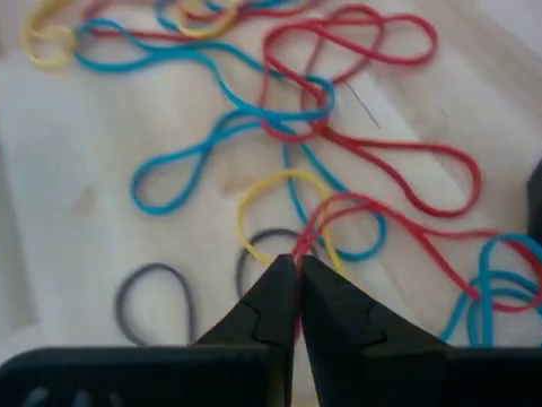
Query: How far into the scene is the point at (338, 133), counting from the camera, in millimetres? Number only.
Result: 163
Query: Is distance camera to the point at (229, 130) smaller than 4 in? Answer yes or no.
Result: no
